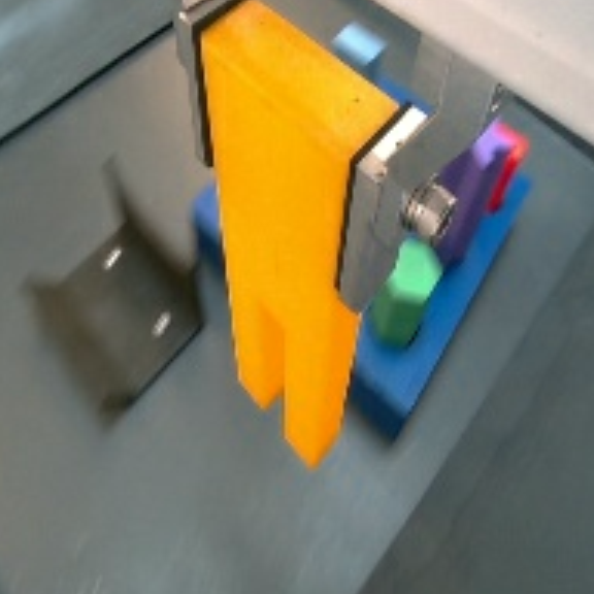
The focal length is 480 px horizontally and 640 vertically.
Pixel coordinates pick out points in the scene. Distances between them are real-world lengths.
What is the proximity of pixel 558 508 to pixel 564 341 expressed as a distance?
0.14 metres

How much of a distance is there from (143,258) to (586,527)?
37.8 cm

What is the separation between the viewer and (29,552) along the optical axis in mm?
351

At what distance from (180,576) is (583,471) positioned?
0.28m

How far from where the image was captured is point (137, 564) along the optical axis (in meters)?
0.35

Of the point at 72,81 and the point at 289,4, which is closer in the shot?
the point at 72,81

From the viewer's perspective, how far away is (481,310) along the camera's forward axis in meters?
0.47

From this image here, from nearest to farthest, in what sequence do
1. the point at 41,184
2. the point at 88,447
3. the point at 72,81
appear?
the point at 88,447, the point at 41,184, the point at 72,81

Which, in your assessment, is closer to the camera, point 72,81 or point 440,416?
point 440,416

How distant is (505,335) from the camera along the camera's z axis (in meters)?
0.46

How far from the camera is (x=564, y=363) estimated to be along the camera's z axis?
1.305 ft

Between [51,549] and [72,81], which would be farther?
[72,81]

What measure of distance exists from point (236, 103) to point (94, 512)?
32.2cm

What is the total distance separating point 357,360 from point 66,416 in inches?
9.66

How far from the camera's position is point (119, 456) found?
38.6 centimetres

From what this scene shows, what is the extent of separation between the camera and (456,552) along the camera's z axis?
1.086 ft

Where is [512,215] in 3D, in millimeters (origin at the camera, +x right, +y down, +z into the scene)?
(195, -56, 450)

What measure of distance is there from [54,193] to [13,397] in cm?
17.3

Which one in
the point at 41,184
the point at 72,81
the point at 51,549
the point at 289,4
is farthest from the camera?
the point at 289,4

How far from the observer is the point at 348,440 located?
0.41 metres

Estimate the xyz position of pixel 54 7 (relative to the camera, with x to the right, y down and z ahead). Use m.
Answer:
(-0.278, -0.249, 0.532)

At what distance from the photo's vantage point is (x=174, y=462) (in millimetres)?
387

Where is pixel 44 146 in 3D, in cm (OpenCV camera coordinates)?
(-27.9, -12.5, 51.5)
